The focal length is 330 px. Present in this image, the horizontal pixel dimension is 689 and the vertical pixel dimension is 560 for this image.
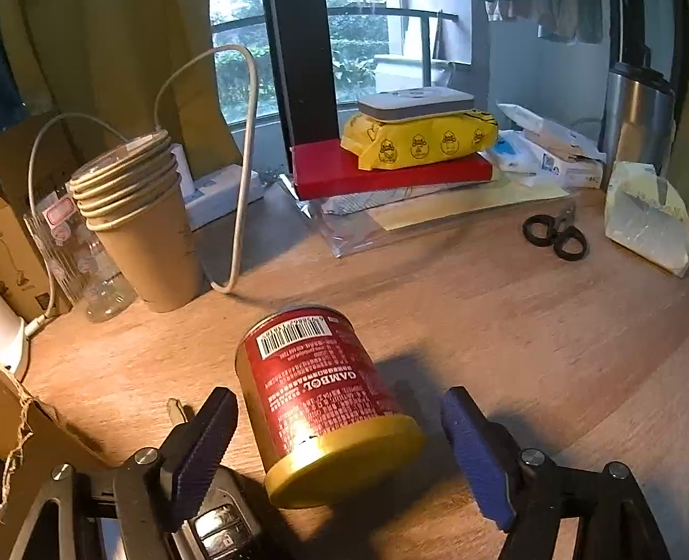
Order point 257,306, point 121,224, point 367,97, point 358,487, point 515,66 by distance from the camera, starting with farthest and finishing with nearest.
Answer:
point 515,66 > point 367,97 > point 257,306 > point 121,224 > point 358,487

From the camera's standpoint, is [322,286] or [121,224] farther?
[322,286]

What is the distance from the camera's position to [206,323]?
19.9 centimetres

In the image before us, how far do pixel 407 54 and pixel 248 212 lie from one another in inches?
85.44

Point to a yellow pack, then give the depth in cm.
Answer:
(418,147), 25.1 cm

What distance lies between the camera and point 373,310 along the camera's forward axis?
0.637 feet

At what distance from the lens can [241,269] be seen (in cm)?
23.7

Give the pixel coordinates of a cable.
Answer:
(244, 168)

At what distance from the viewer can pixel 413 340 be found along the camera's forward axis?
0.571 feet

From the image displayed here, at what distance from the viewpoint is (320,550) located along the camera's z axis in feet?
0.315

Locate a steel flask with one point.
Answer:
(635, 115)

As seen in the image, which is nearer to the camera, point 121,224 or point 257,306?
point 121,224

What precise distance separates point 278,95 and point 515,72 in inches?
80.75

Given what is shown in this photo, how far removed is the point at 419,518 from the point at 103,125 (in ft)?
1.338

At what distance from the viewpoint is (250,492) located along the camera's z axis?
0.382 ft

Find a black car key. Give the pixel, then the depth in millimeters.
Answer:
(222, 533), 89 millimeters

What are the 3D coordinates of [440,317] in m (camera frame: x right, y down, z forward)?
(0.056, 0.021, 0.184)

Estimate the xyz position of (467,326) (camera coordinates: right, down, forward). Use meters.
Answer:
(0.070, 0.026, 0.176)

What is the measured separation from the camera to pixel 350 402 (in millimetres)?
93

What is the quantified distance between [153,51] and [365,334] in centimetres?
32.7

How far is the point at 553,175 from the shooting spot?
28.8 cm
